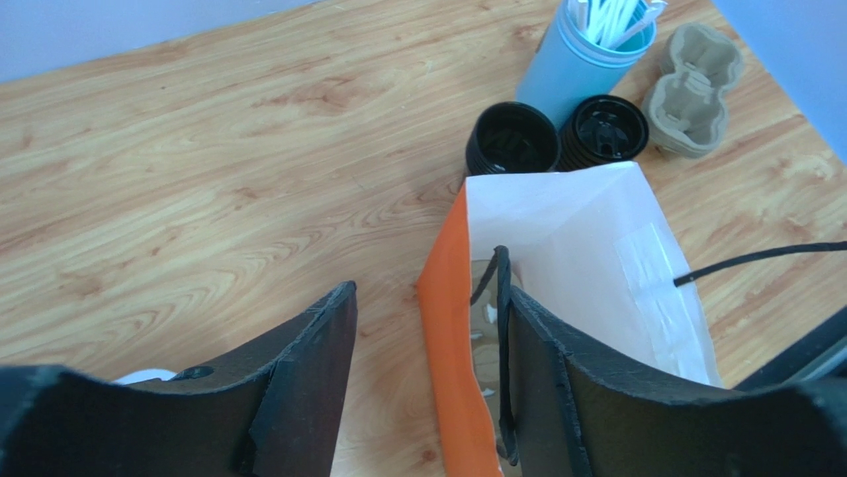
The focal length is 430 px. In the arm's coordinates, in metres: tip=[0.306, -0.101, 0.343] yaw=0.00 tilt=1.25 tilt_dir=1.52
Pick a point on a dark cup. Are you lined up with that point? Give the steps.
Dark cup: pixel (513, 143)
Going straight down, the gripper lands at: (387, 372)
Error right in the picture ≈ 0.128 m
Error up in the picture ≈ 0.244 m
Picture right, in the arm's axes = (cos(yaw), sin(yaw)) = (cos(0.00), sin(0.00)) = (1.000, 0.000)
Picture up, in the arm's axes = (-sin(yaw), cos(yaw)) = (0.000, 1.000)
Move = error right · picture right + error up · picture up = 0.128 · (1.000, 0.000) + 0.244 · (0.000, 1.000) = (0.128, 0.244) m
Goal = tip + move = (0.306, -0.101) + (0.128, 0.244) = (0.434, 0.143) m
Length of the move = √(0.128² + 0.244²) = 0.276 m
Lined up (within 0.02 m)? 0.276 ≥ 0.02, so no
